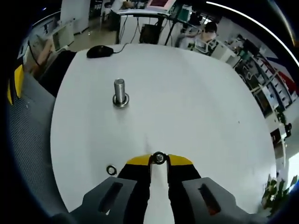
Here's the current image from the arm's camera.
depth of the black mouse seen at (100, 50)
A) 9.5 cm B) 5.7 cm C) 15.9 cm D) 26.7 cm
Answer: D
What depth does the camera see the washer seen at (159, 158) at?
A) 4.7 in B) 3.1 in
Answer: A
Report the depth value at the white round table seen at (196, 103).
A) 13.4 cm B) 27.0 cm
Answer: B
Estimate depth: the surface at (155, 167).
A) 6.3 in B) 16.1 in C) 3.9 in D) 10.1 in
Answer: A
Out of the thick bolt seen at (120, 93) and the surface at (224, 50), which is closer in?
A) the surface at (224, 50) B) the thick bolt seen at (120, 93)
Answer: B
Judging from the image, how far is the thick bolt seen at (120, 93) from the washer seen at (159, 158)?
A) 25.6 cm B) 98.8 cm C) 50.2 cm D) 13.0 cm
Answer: D
